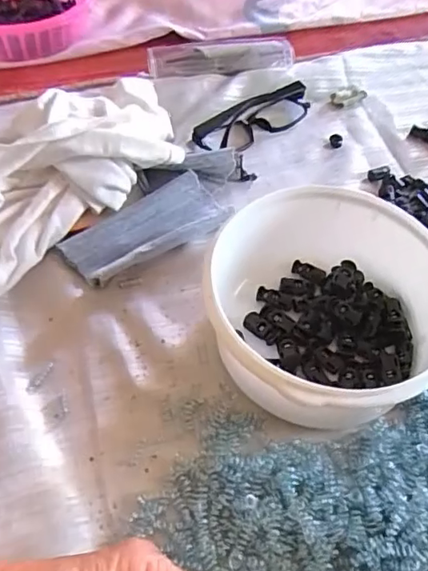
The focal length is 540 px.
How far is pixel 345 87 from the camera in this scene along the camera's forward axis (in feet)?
1.875

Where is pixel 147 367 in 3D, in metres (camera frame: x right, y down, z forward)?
(-0.045, 0.056, 0.375)

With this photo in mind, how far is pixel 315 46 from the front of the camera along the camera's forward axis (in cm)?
65.9

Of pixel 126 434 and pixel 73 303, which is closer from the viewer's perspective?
pixel 126 434

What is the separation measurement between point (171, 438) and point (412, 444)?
5.90 inches

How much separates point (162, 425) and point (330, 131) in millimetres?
340

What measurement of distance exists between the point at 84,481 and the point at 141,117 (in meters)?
0.290

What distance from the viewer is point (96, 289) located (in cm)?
41.1

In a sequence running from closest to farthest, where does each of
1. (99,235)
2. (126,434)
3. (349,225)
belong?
(126,434) → (349,225) → (99,235)

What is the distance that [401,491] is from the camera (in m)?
0.312

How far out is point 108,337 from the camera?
1.266 ft

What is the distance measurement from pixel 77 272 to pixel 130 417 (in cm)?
12.5

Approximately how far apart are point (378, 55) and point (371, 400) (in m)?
0.481

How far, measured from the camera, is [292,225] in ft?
1.314

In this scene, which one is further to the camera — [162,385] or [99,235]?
[99,235]

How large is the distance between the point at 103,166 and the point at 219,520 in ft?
0.870

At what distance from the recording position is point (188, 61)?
0.576m

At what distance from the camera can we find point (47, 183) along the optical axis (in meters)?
0.430

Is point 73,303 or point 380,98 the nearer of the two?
point 73,303

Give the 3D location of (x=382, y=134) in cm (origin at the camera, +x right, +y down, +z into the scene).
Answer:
(17.3, -15.5, 53.9)

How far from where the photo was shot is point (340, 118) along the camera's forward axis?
55.0 centimetres

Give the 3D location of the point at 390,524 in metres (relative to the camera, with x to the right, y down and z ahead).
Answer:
(0.098, 0.133, 0.299)

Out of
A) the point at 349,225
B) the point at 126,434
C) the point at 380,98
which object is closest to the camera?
the point at 126,434
